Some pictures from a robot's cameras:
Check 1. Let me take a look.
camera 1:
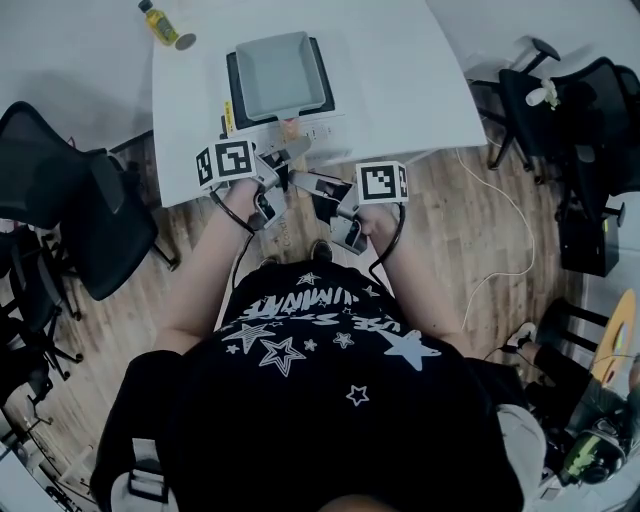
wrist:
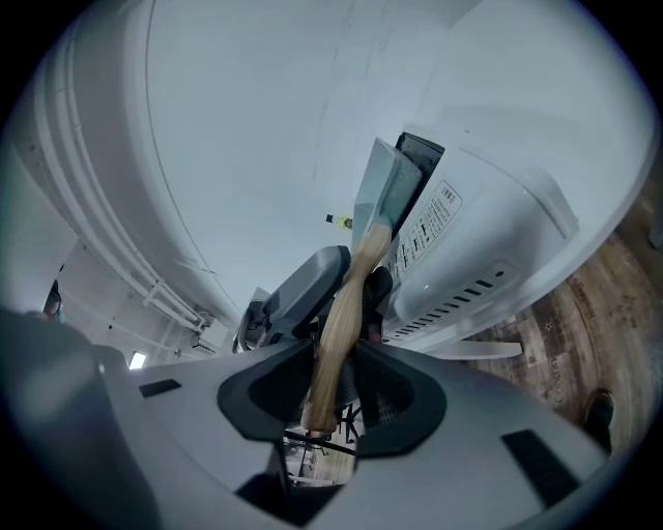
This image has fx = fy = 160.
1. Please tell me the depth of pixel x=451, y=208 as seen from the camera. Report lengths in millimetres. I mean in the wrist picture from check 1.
92 mm
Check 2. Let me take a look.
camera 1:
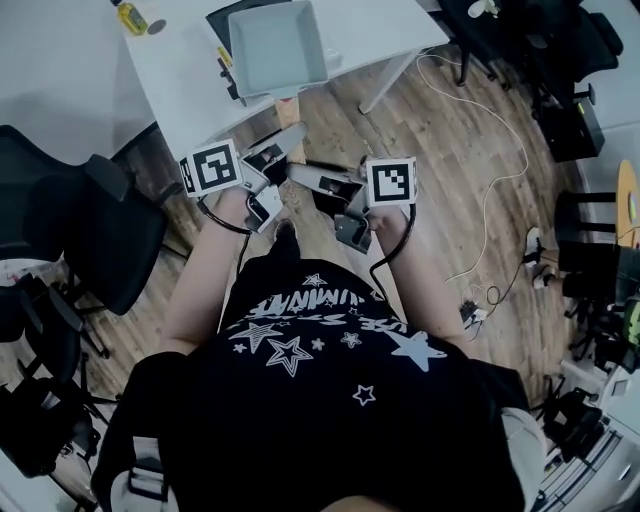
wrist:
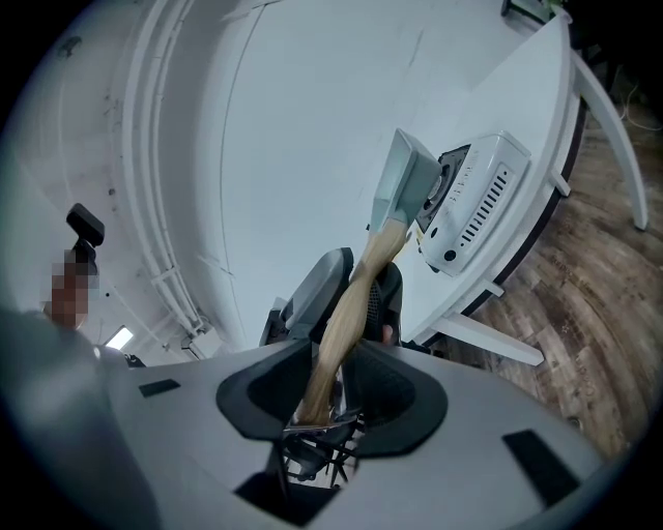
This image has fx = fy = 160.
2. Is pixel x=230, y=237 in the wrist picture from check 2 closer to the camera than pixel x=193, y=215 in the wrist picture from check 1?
No
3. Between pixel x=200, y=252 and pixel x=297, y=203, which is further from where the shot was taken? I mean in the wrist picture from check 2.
Pixel x=200, y=252
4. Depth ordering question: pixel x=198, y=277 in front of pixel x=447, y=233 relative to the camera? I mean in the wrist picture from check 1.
No
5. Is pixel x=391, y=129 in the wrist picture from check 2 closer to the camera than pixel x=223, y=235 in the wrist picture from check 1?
Yes
